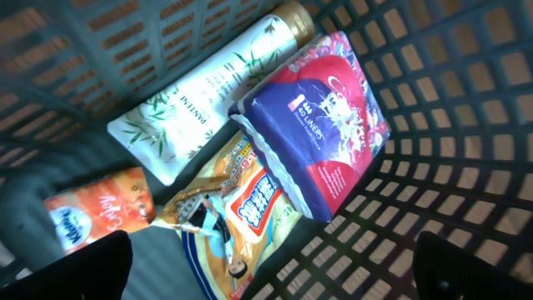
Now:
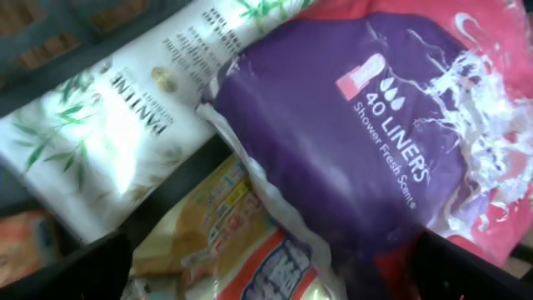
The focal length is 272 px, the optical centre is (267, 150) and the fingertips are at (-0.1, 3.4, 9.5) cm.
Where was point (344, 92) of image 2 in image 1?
[290, 108]
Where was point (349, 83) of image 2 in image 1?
[292, 105]
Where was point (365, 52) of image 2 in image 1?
[297, 93]
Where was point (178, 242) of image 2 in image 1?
[213, 179]
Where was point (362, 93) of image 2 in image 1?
[297, 108]
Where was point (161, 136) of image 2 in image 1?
[204, 124]
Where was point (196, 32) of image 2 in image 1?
[222, 74]
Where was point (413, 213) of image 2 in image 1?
[319, 151]
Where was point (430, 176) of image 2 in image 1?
[324, 137]
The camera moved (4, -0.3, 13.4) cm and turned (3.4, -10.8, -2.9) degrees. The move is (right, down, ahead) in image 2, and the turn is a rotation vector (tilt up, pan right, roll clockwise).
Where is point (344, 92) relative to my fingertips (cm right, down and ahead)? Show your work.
Same point in image 1: (290, 108)
Lens distortion: small
Without the rotation = (290, 108) rotated by (-3.4, 10.8, 2.9) degrees = (345, 126)
Disparity in y = 126 - 92 = 34 px
Pixels from centre = 126 - 150 = -24 px
Depth = (focal length × move down - pixels from centre × move ahead) / disparity = (272 × (-0.3) - (-24) × 13.4) / 34 = (-81.6 - (-321.6)) / 34 = 240 / 34 = 7.1 cm
Right of the camera = (x - centre x) × depth / focal length = (344 - 267) × 7.1 / 272 = 2.0 cm
Down from the camera = (y - centre y) × depth / focal length = (92 - 150) × 7.1 / 272 = -1.5 cm
Offset = (right, down, depth) - fingertips = (2.0, -1.5, 7.1) - (-0.1, 3.4, 9.5) = (2.1, -4.9, -2.4) cm
Would the fingertips close on that exact spot? no
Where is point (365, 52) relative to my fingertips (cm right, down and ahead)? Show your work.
Same point in image 1: (297, 93)
Lens distortion: small
Without the rotation = (297, 93) rotated by (-3.4, 10.8, 2.9) degrees = (353, 111)
Disparity in y = 111 - 52 = 59 px
Pixels from centre = 111 - 150 = -39 px
Depth = (focal length × move down - pixels from centre × move ahead) / disparity = (272 × (-0.3) - (-39) × 13.4) / 59 = (-81.6 - (-522.6)) / 59 = 441 / 59 = 7.5 cm
Right of the camera = (x - centre x) × depth / focal length = (365 - 267) × 7.5 / 272 = 2.7 cm
Down from the camera = (y - centre y) × depth / focal length = (52 - 150) × 7.5 / 272 = -2.7 cm
Offset = (right, down, depth) - fingertips = (2.7, -2.7, 7.5) - (-0.1, 3.4, 9.5) = (2.8, -6.1, -2.0) cm
Would the fingertips close on that exact spot? no
